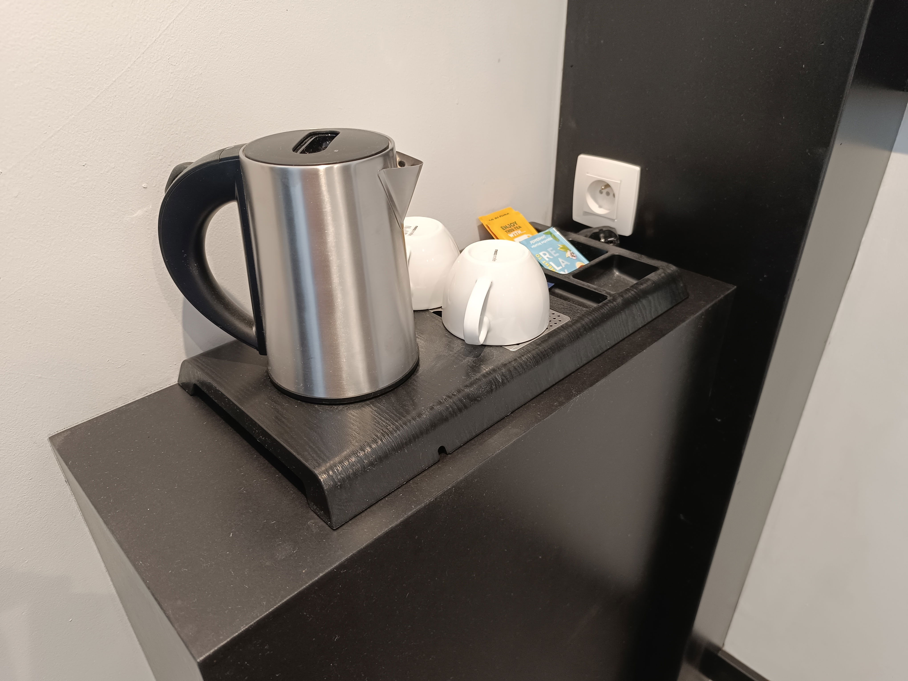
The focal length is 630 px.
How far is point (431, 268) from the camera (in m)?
0.544
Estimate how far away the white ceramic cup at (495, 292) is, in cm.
52.4
